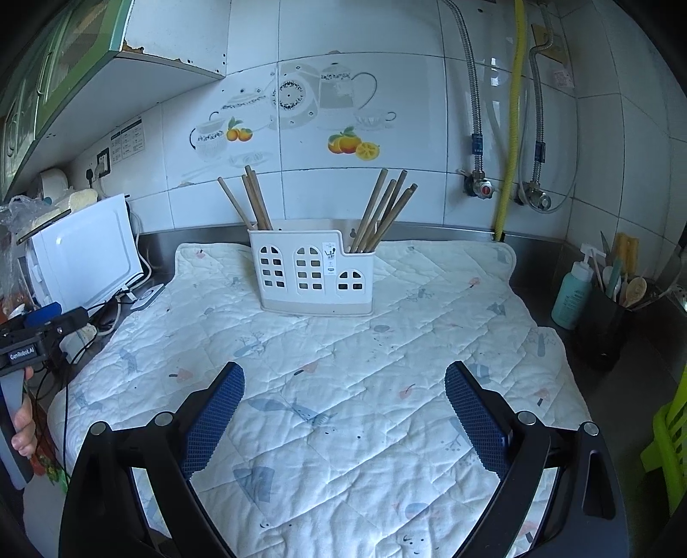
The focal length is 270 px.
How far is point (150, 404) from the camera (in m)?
0.253
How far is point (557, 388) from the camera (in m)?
0.250
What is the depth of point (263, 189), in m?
0.524
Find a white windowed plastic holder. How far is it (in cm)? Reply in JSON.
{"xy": [304, 270], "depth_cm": 40.0}
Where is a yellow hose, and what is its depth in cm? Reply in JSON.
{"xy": [506, 185], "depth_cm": 42.4}
